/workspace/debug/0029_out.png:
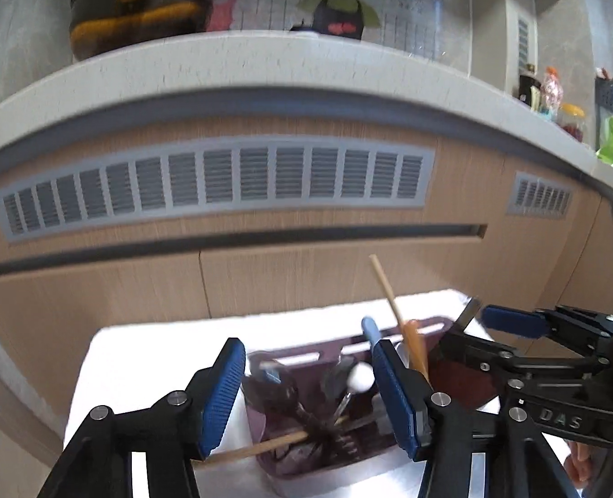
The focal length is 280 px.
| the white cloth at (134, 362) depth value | 27 cm |
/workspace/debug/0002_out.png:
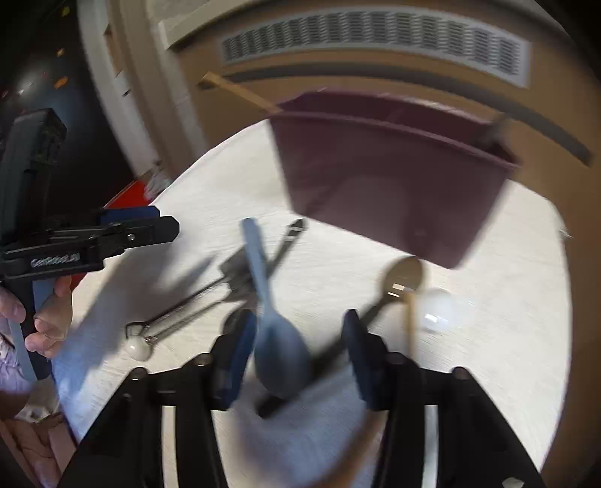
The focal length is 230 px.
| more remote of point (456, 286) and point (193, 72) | Point (193, 72) |
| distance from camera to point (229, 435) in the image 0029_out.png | 21 cm |
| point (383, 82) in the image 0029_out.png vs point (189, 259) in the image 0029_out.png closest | Point (383, 82) in the image 0029_out.png |
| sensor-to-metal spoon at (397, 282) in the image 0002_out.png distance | 16 cm |
